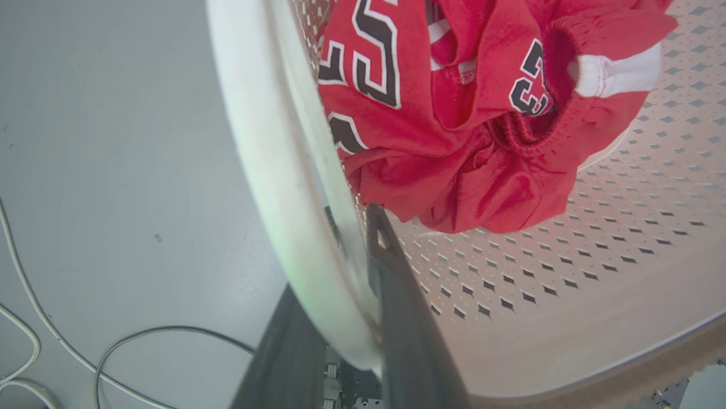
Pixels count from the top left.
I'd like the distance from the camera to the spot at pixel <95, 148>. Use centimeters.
Around 40.2 centimeters.
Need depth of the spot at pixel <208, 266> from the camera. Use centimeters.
Around 42.8 centimeters.
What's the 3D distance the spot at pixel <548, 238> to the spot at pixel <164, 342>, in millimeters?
Around 550 millimeters.
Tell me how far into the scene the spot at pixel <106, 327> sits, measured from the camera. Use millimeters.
Around 439 millimeters.
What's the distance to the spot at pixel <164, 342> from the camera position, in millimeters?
Around 446 millimeters.
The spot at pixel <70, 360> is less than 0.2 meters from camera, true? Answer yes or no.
No.
